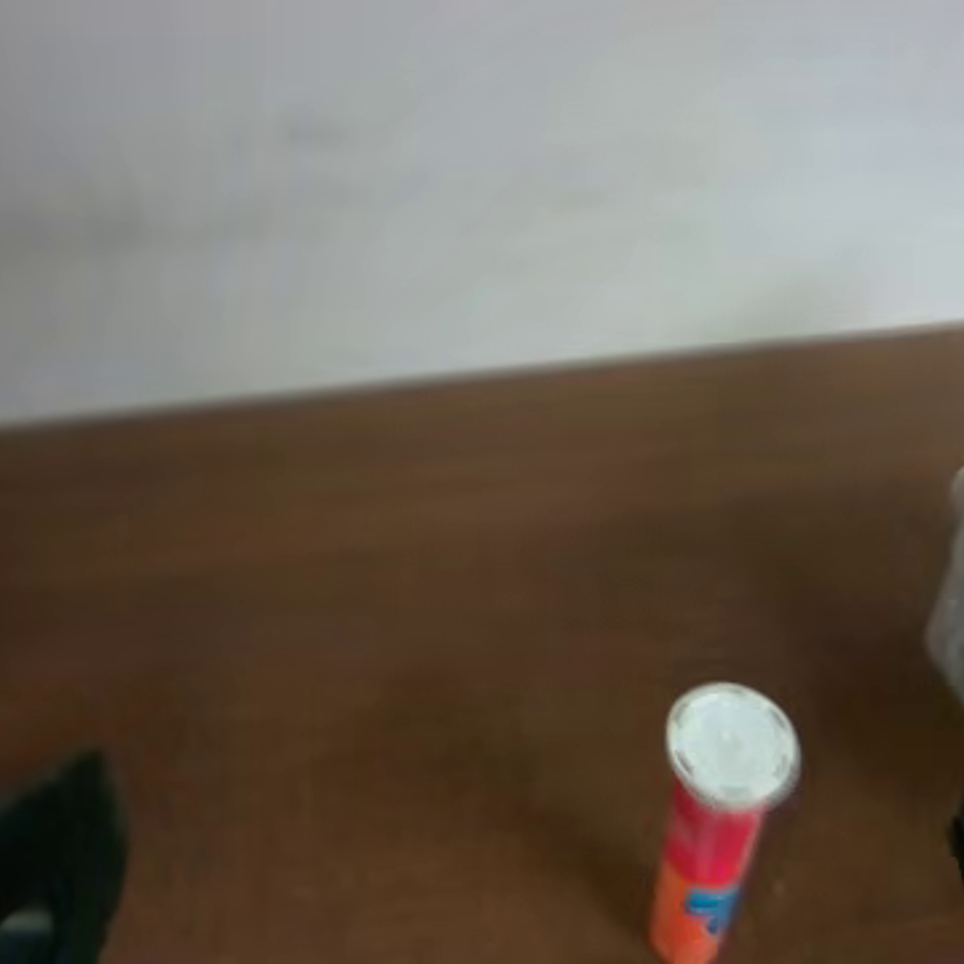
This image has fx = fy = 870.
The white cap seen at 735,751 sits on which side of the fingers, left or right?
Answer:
right
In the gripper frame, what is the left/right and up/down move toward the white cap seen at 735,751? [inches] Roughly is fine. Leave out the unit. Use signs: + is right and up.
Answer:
(2, -4)
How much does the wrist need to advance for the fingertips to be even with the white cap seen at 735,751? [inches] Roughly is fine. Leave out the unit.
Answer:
4
